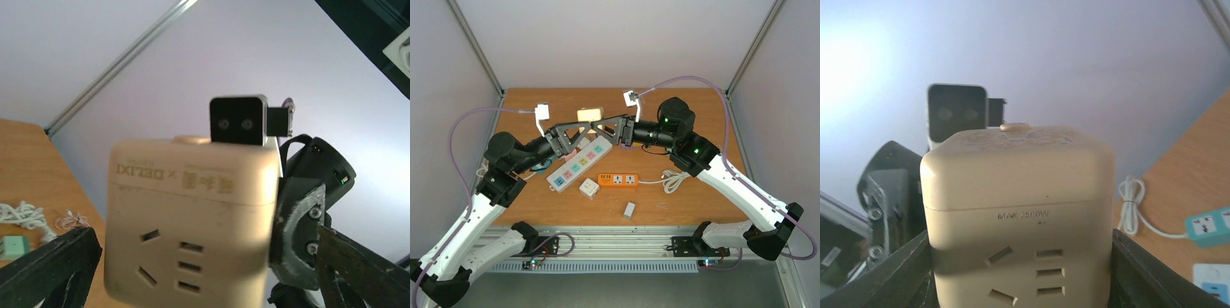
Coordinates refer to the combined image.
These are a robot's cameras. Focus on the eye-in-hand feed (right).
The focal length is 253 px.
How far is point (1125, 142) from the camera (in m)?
0.713
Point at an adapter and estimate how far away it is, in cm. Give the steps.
Pixel: (1018, 192)
Opposite edges: (926, 215), (1112, 215)
Apparent size = 1112 − 926 = 186 px
Real size ≈ 5.6 cm
Depth = focal length × real size ÷ apparent size = 253 × 5.6 ÷ 186 = 7.6 cm
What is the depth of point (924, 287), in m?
0.079
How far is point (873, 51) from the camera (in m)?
0.563
